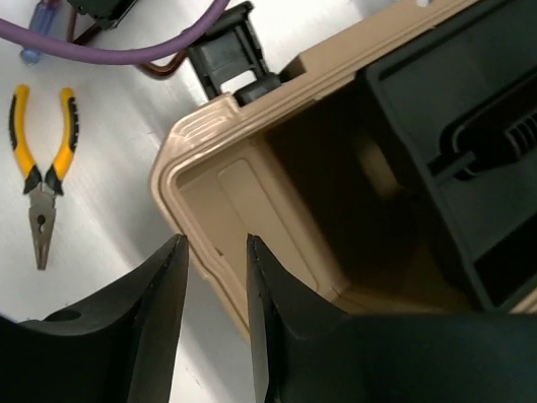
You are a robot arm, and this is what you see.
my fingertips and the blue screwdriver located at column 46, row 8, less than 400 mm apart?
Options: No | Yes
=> Yes
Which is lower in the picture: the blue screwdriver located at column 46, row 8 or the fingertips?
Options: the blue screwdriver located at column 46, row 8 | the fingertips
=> the fingertips
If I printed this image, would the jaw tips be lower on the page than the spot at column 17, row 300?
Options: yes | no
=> no
